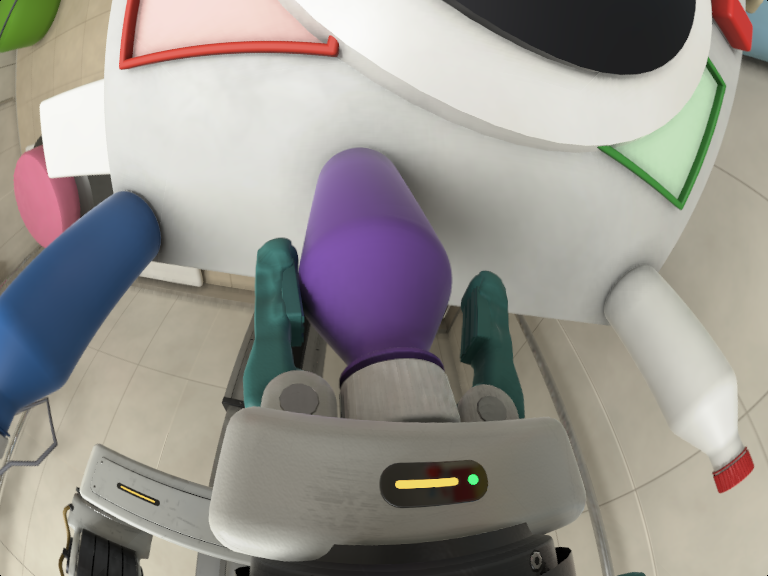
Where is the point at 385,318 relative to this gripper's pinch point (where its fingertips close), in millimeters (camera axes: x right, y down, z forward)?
(0, 14, -44)

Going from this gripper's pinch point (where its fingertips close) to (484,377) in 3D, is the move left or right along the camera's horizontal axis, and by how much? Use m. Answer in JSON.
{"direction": "right", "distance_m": 0.031}

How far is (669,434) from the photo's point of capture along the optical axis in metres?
0.32

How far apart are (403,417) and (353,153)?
0.16m

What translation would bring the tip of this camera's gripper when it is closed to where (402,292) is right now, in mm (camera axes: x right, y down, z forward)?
(5, 7, -41)

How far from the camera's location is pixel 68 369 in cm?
10.3

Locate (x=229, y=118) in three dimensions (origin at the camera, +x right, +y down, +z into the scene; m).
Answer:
(-0.111, -0.122, 0.162)

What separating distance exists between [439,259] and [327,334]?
44 mm

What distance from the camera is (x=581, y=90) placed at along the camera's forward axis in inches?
5.37

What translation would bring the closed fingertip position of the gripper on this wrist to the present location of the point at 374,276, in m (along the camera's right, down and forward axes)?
(-0.003, 0.003, -0.040)

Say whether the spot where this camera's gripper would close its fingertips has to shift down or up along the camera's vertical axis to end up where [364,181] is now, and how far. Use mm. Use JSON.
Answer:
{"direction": "up", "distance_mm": 40}

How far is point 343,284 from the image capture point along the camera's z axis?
3.31 inches

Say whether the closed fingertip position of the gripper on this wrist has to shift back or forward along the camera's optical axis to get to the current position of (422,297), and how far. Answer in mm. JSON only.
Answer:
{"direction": "back", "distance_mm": 38}

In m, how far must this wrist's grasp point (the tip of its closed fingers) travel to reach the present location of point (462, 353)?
0.05

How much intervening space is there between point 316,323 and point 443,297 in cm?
4.4

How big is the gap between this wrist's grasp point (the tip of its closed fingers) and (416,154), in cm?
11.4

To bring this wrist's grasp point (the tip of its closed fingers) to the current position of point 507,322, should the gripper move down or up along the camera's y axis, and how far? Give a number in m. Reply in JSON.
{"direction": "down", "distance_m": 0.019}

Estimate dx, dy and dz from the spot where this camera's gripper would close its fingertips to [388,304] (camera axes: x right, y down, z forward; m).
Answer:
(0.001, 0.011, -0.043)

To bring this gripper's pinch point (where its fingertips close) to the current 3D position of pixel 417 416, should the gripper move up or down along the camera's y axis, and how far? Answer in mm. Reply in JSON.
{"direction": "down", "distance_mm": 33}

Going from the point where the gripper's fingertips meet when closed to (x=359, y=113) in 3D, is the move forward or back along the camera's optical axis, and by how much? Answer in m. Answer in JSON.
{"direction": "forward", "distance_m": 0.047}
